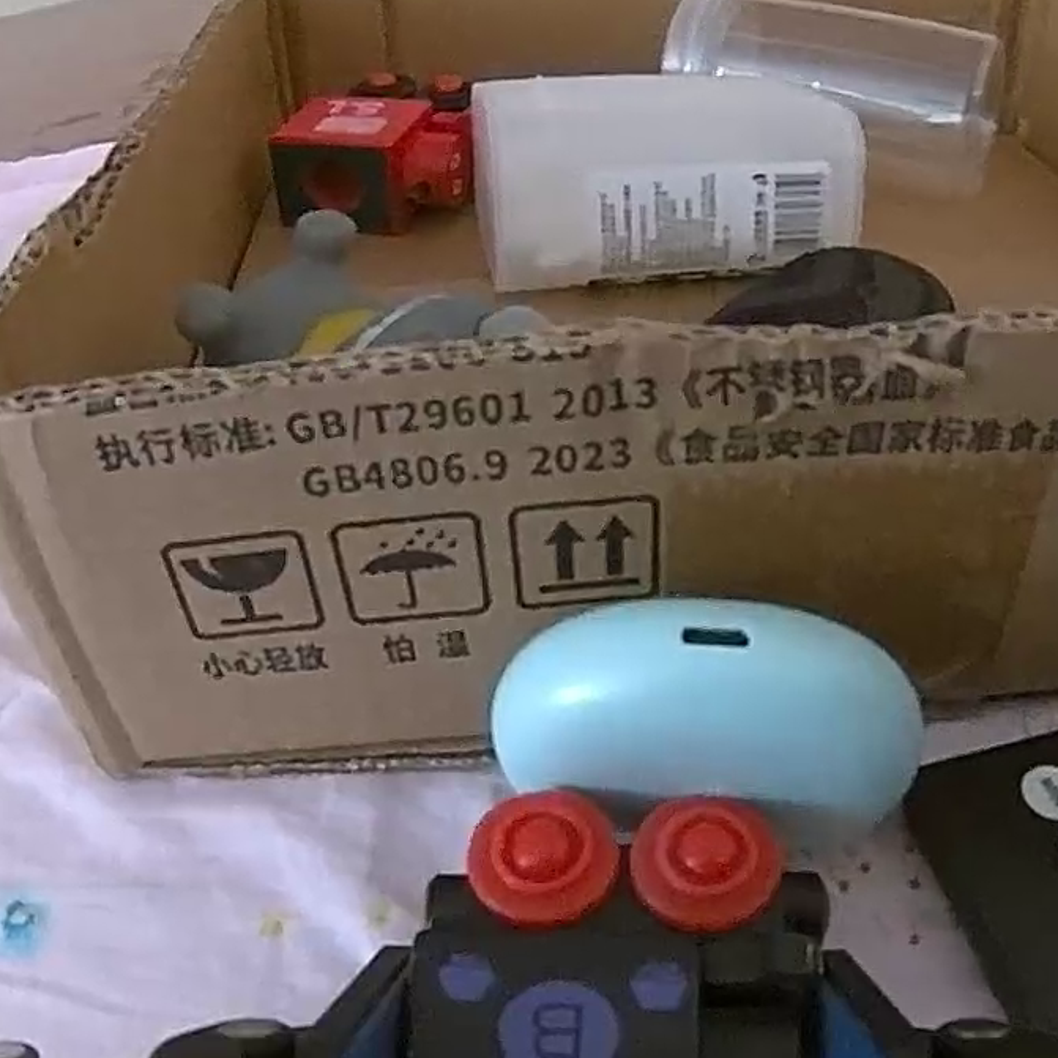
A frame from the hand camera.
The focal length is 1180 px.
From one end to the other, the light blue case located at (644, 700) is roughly 2.2 inches.
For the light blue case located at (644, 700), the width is 1.0 inches.
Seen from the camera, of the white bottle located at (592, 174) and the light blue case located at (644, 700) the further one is the white bottle.
